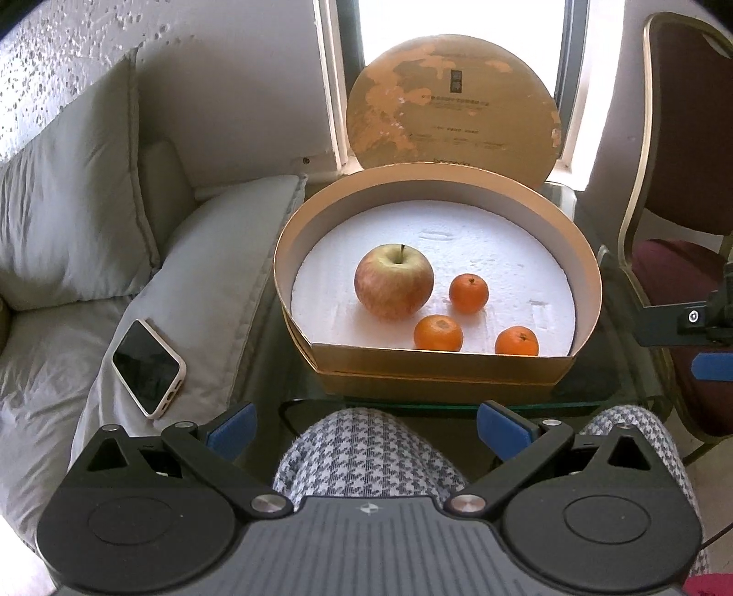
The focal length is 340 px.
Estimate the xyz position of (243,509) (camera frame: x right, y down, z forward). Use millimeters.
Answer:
(-26, 36, 58)

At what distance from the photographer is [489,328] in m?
0.346

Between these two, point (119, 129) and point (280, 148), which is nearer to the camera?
point (119, 129)

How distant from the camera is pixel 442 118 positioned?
0.450 m

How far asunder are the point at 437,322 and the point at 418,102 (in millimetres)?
378

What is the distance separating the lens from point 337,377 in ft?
0.987

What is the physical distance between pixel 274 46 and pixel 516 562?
2.109 feet

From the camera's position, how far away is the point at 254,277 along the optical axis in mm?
419

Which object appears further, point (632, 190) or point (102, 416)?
point (632, 190)

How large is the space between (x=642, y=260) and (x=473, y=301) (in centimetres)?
42.8

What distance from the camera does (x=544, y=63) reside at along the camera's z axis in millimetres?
445

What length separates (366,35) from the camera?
0.460m

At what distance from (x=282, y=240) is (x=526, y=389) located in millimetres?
293

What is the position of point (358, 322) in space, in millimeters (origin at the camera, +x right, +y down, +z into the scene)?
(-15, -6, 360)

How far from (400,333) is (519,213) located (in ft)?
0.833

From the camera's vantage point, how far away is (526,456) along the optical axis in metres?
0.077

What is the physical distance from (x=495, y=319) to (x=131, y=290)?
0.592 m

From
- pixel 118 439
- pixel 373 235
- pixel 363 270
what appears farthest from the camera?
pixel 373 235

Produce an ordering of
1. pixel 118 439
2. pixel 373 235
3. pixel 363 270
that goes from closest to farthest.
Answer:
pixel 118 439, pixel 363 270, pixel 373 235

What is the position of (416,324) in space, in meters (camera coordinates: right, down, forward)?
(0.046, -0.003, 0.354)

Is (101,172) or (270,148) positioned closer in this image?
(101,172)

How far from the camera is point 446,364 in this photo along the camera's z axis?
0.885 feet

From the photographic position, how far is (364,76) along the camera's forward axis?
45.4 cm
